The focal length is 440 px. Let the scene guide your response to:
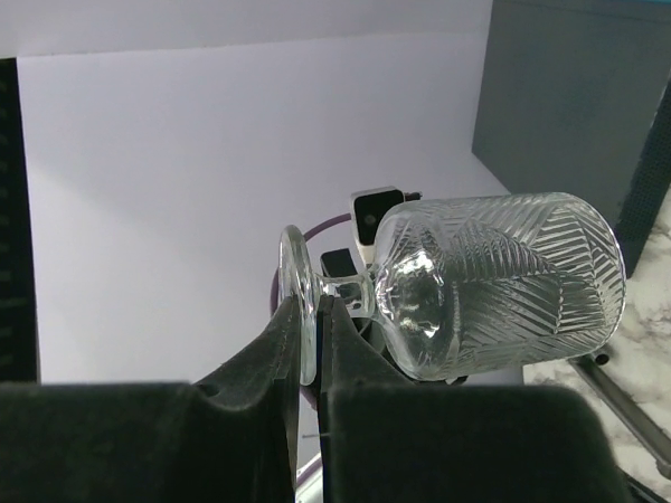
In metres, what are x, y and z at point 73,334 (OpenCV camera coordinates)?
(-0.519, 0.165, 0.860)

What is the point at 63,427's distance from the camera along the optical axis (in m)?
0.031

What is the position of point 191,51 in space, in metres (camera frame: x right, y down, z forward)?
(-0.281, -0.390, 0.848)

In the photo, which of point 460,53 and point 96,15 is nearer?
point 96,15

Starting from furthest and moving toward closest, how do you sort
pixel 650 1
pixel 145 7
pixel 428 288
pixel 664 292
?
pixel 145 7 → pixel 664 292 → pixel 650 1 → pixel 428 288

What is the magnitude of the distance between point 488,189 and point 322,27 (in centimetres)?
44.9

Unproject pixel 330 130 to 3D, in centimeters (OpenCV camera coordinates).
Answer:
(-1.0, -23.8, 86.0)

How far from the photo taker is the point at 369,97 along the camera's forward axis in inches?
33.96

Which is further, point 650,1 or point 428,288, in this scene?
point 650,1

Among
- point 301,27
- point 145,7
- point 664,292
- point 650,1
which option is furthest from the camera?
point 301,27

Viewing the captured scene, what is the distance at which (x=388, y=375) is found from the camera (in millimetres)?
81

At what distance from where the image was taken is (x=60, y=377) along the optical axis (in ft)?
2.833

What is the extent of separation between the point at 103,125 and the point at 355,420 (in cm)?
96.7

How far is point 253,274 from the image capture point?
85.9cm

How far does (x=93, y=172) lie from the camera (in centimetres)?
85.0

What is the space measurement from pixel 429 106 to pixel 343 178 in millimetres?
224

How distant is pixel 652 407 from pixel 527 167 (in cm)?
35.1

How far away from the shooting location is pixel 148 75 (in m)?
0.845

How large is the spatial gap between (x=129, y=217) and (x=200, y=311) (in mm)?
231

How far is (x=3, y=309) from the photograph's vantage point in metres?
2.376

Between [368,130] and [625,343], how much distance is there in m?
0.565

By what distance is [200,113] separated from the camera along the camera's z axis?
851 mm

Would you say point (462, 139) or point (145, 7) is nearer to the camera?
point (145, 7)
